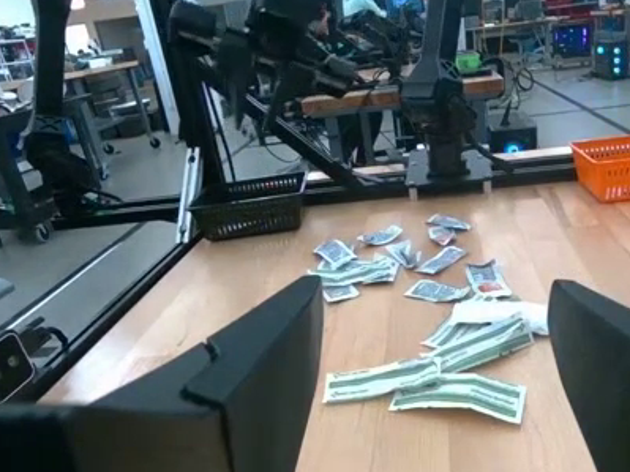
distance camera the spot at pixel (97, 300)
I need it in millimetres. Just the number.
633
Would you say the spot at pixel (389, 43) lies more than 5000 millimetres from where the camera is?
no
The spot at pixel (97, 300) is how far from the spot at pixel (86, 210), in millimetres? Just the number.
291
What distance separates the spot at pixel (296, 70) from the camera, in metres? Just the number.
0.510
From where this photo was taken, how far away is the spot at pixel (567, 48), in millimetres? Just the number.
4030
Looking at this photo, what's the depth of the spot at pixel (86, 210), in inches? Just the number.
34.5
